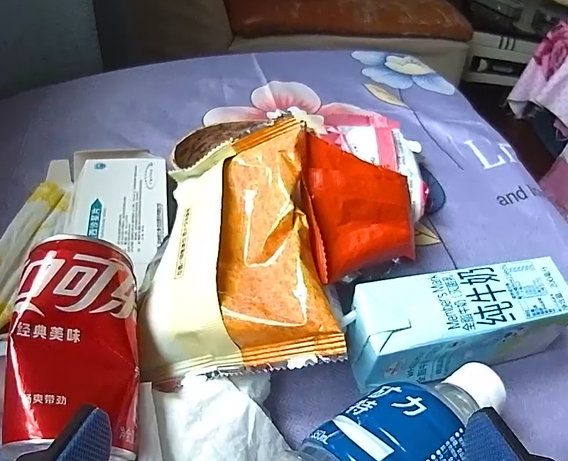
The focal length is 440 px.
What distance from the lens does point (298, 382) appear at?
0.697 feet

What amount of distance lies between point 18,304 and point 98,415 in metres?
0.086

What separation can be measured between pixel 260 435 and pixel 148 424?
0.048 m

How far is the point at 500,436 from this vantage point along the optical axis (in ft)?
0.278

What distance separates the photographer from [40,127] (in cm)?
38.4

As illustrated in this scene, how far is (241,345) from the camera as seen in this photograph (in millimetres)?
177

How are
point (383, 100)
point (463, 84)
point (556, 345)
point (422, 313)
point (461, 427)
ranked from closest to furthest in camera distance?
point (461, 427) → point (422, 313) → point (556, 345) → point (383, 100) → point (463, 84)

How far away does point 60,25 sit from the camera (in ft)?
1.550

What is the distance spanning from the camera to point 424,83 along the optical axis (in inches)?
17.85

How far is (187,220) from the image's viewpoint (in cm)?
21.3

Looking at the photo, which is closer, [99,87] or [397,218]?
[397,218]

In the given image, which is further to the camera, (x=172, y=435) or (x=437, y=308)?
(x=437, y=308)

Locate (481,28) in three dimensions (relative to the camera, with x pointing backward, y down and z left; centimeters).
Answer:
(-129.2, -72.6, -67.1)

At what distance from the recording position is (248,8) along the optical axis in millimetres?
940

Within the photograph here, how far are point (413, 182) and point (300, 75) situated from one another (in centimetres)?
22.3

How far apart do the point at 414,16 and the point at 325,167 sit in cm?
96.4

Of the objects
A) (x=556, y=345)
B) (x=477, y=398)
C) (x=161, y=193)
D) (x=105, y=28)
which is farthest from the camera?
(x=105, y=28)

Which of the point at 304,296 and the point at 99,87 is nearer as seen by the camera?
the point at 304,296

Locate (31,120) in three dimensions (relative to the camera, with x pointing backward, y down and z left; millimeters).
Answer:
(-396, -125, 263)

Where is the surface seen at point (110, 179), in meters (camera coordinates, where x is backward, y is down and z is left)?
(-0.286, -0.038, 0.120)

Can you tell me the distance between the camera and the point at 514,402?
203 millimetres

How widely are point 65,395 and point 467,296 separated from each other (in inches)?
7.07
